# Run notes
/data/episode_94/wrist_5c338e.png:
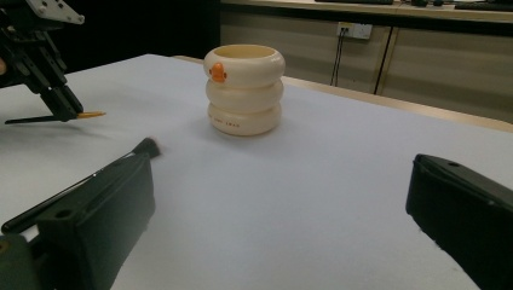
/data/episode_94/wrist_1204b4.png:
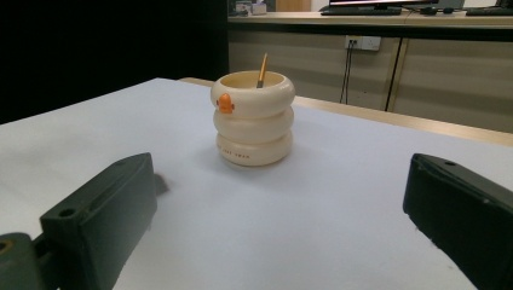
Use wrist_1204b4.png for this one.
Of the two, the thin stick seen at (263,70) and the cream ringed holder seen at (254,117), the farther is the thin stick.
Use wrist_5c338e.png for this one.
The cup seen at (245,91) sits thirty-one centimetres from the camera.
